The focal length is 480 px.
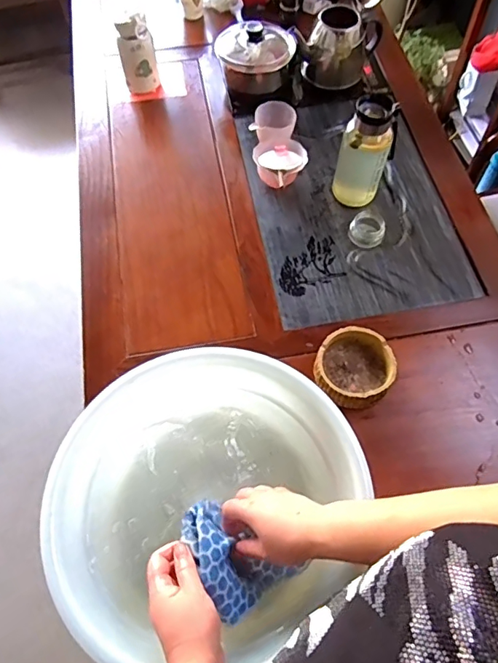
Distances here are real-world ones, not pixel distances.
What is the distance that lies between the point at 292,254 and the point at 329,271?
0.249 ft

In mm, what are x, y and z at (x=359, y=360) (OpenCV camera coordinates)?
(178, 48, 774)

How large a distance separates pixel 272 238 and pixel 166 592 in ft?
2.044

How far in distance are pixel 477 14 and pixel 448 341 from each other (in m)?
1.180

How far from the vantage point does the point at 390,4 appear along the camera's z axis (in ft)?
5.331

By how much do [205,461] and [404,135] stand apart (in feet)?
2.557

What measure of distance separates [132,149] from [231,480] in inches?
28.01

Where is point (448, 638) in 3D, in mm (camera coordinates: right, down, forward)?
(98, 150, 234)

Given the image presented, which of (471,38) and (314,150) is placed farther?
(471,38)

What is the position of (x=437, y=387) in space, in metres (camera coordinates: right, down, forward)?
(0.297, 0.088, 0.759)

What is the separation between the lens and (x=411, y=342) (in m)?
0.781

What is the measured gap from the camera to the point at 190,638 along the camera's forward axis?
1.464 feet

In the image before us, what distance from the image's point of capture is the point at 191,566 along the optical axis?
50.7 cm

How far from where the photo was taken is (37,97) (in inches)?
79.61

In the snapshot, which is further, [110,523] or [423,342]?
[423,342]

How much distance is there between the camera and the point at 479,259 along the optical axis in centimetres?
86.2

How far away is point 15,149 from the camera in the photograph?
1.947 meters

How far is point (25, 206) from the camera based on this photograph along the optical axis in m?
1.843

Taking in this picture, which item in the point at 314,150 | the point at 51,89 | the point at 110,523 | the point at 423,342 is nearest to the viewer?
the point at 110,523

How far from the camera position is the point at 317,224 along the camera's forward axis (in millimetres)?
920

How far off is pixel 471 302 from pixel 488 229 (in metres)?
0.161

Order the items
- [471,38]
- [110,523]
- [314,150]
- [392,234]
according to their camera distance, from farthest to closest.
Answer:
[471,38]
[314,150]
[392,234]
[110,523]

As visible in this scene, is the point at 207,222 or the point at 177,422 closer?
the point at 177,422
